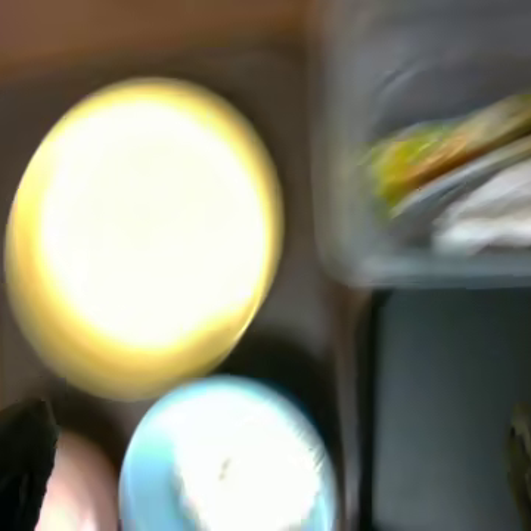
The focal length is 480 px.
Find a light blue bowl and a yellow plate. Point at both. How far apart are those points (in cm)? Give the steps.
Light blue bowl: pixel (151, 506), depth ~ 29.3 cm
Yellow plate: pixel (148, 219), depth ~ 31.6 cm
Offset across the image ~ 17.9 cm
Depth offset = 31.6 - 29.3 = 2.3 cm
Total distance = sqrt(offset across the image**2 + depth offset**2) = sqrt(17.9**2 + 2.3**2) = 18.0 cm
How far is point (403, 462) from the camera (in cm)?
28.0
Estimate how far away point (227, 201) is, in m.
0.298
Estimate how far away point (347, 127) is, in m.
0.282
